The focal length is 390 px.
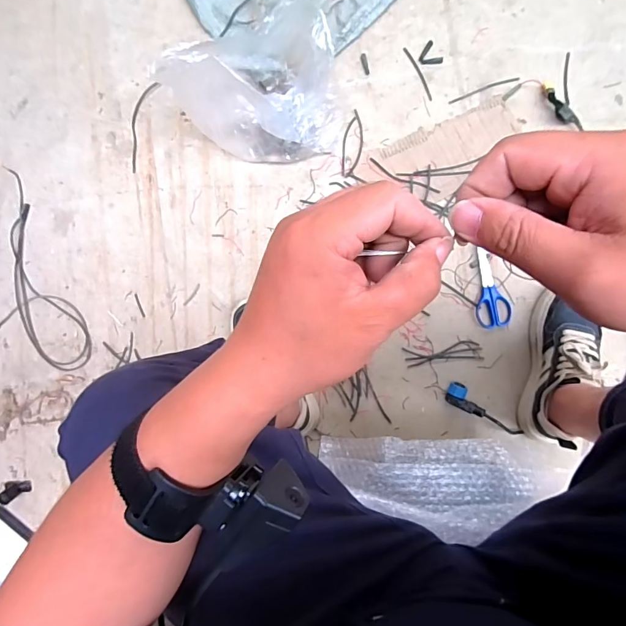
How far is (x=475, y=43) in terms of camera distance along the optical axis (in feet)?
2.413

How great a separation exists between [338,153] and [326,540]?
647mm

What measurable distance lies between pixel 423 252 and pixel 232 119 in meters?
0.630

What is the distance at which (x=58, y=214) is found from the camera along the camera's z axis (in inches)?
33.04

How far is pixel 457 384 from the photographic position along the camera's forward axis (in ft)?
2.291

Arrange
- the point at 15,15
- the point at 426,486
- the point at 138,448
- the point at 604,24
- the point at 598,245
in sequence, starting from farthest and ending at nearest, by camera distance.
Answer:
the point at 15,15, the point at 604,24, the point at 426,486, the point at 138,448, the point at 598,245

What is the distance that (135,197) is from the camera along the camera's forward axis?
2.674 feet

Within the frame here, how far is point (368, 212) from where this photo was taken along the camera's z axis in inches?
6.53

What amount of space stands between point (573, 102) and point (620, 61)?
10.9 cm

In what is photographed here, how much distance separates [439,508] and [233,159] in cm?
71.0

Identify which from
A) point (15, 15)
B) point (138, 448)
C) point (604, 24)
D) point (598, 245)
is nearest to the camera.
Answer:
point (598, 245)

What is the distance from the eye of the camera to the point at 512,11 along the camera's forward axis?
28.48 inches

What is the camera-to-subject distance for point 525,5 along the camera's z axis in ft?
2.364

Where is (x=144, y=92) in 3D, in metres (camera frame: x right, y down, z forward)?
(-0.352, -0.460, 0.823)

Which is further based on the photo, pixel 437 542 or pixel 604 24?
pixel 604 24

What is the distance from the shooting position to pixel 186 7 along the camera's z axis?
814mm

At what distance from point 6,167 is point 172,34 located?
462 mm

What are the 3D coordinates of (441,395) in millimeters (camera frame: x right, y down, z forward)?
(238, 154, 723)

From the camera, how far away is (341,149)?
751 mm

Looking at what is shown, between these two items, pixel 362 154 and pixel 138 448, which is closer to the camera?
pixel 138 448

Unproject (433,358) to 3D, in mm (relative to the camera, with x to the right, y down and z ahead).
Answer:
(224, 85, 727)

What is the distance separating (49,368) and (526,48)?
3.722ft

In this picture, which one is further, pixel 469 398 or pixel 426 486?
pixel 469 398
